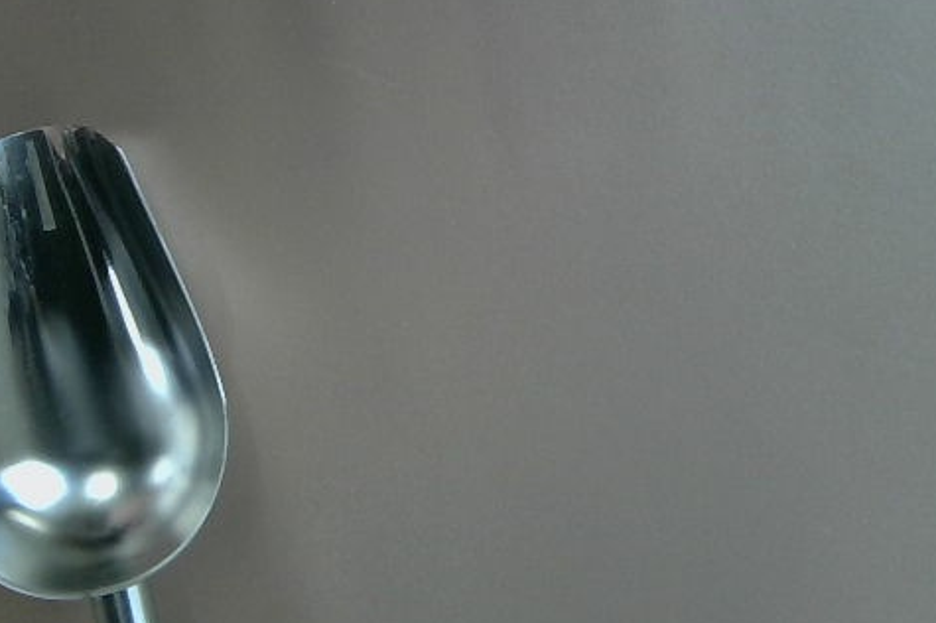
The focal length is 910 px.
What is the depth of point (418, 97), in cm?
31.3
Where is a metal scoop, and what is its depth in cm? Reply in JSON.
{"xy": [71, 405], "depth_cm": 29.6}
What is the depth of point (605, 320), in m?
0.324
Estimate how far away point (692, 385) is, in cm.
32.7
